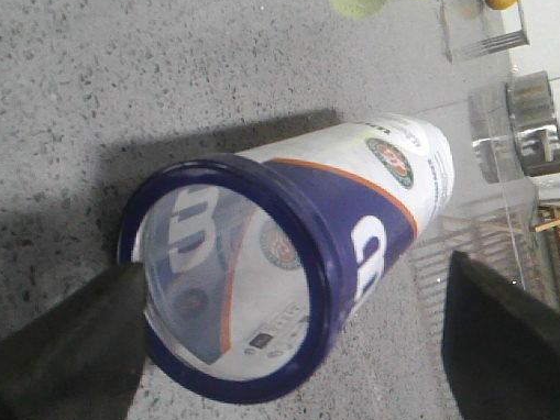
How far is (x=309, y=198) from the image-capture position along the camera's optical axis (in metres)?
0.16

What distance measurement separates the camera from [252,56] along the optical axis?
282 millimetres

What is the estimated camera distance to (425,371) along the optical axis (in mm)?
439

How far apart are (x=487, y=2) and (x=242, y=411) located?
1120 mm

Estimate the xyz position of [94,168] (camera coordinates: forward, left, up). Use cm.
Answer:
(18.5, 6.3, 1.4)

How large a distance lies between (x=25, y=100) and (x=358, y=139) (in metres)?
0.12

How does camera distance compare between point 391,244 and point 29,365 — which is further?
point 391,244

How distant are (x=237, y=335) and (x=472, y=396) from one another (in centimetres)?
11.0

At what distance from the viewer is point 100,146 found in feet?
0.62

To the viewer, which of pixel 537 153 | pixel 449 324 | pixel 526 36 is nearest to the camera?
pixel 449 324

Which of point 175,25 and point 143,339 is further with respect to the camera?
point 175,25

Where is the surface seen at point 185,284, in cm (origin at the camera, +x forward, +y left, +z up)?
(19.9, 3.4, -2.7)

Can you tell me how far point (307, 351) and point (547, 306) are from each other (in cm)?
7.7

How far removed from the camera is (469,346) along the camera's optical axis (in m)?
0.10

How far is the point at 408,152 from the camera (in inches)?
9.63

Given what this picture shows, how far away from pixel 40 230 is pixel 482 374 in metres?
0.13

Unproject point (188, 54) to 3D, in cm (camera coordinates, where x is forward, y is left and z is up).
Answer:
(23.6, 4.0, 6.9)

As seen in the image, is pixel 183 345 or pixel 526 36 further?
pixel 526 36

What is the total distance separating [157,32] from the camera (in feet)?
0.72

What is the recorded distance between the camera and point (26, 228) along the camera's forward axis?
16.1 centimetres

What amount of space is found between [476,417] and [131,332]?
0.06 meters

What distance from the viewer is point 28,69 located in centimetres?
16.8

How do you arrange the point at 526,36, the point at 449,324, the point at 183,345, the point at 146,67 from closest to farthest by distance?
the point at 449,324 → the point at 183,345 → the point at 146,67 → the point at 526,36
